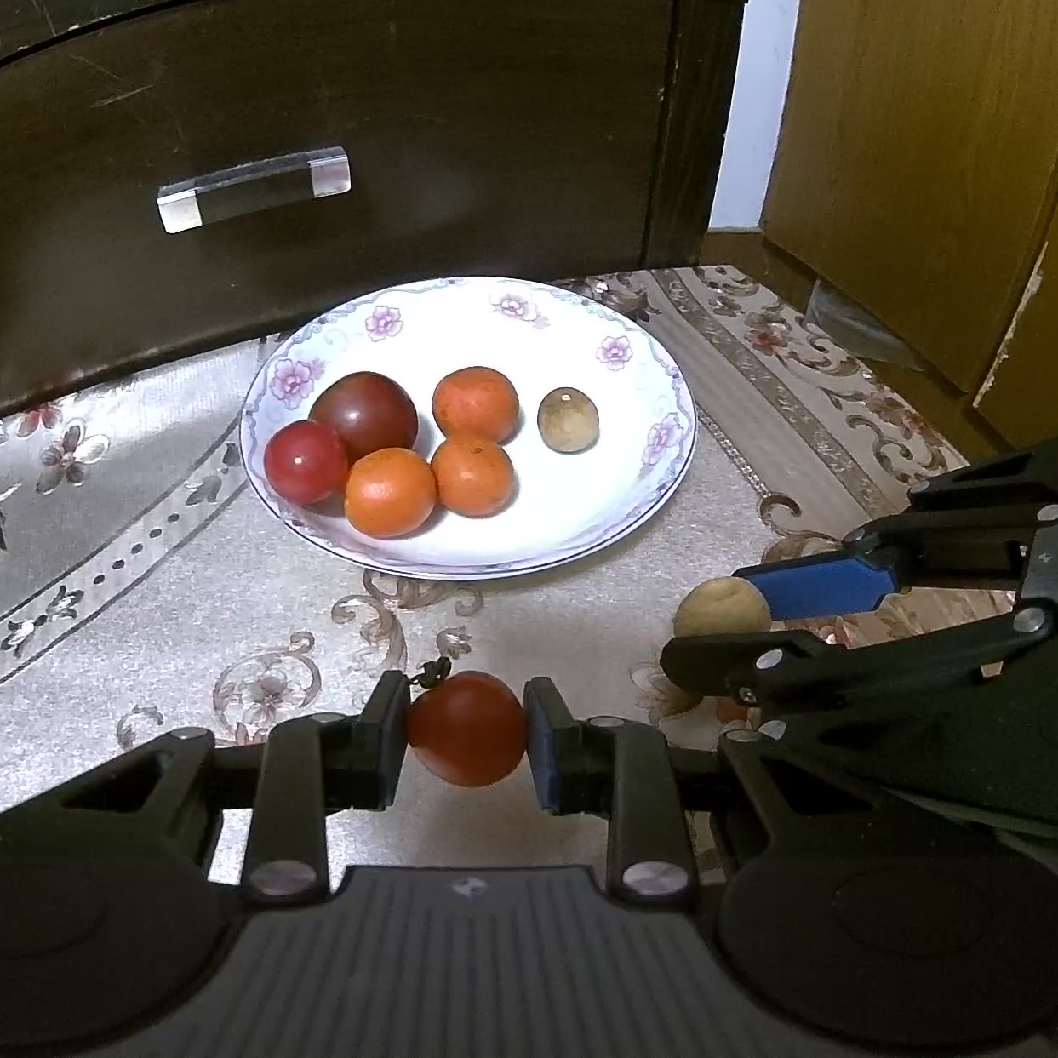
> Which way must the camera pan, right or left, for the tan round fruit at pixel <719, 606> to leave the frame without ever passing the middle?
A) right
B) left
B
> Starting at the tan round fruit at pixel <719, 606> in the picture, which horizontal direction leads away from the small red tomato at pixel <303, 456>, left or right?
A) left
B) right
B
